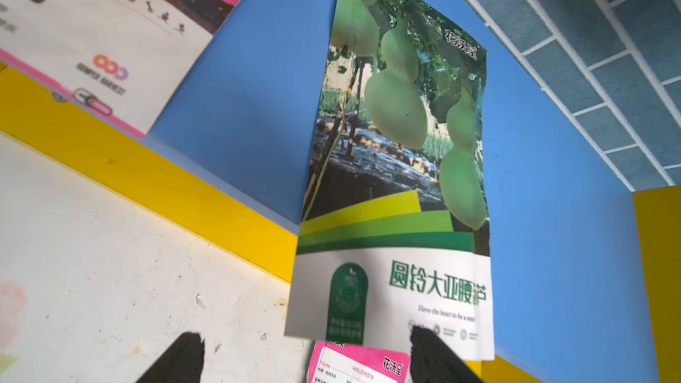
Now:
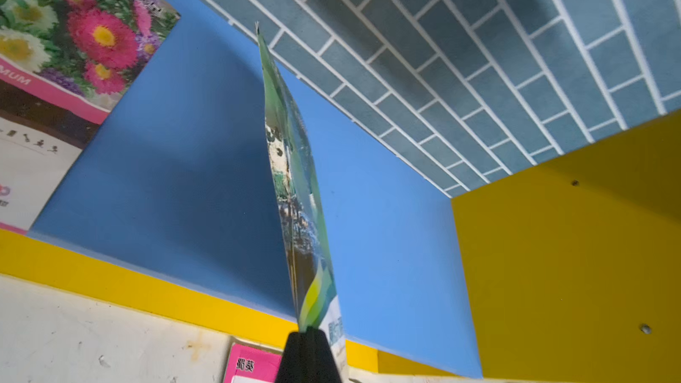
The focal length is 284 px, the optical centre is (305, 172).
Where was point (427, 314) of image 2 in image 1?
[603, 346]
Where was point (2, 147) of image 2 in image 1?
[121, 15]
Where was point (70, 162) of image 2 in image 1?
[198, 50]
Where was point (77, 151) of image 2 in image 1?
[207, 37]
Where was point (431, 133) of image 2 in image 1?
[599, 102]
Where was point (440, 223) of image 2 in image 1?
[620, 225]
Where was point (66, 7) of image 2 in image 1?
out of view
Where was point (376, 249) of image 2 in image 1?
[544, 245]
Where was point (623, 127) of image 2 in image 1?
out of view
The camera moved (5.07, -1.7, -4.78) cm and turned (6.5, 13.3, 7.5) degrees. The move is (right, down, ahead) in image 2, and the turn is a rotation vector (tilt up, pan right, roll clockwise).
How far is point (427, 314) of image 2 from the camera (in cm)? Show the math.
Match in image 1: (603, 346)
Lens distortion: small, but non-square pixels can throw off triangulation
Depth by eye ~ 26.8 cm
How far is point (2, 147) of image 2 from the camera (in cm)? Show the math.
Match in image 1: (121, 15)
Lens distortion: small, but non-square pixels can throw off triangulation
Depth by eye ~ 12.5 cm
